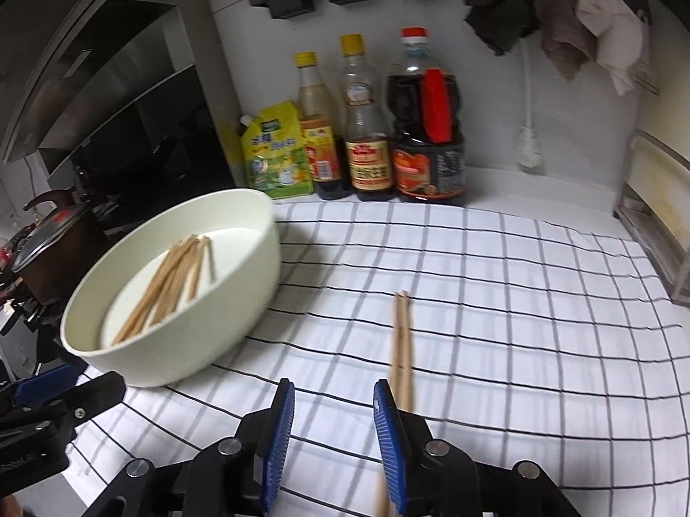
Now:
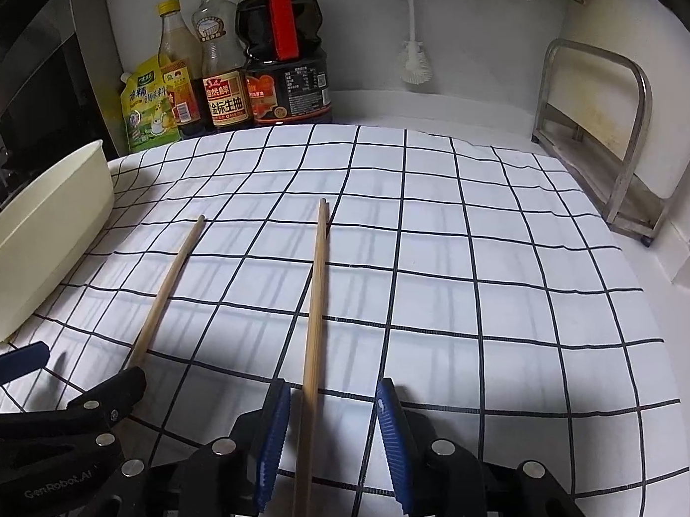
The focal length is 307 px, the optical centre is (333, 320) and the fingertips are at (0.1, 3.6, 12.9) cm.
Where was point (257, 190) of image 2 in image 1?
[438, 271]
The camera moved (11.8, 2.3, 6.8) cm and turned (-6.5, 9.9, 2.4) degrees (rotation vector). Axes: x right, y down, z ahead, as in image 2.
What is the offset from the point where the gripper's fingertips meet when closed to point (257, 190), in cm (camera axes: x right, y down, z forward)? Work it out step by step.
Match in image 1: (438, 271)
Lens distortion: too large to triangulate
Depth ~ 24.2 cm
Right of the camera ~ -6.5 cm
Down from the camera ~ -11.2 cm
Offset = (right, down, depth) - fingertips = (-6.5, -11.2, 24.2) - (0.1, 3.6, 12.9) = (-6.6, -14.8, 11.3) cm
Is that point where the fingertips would close? no
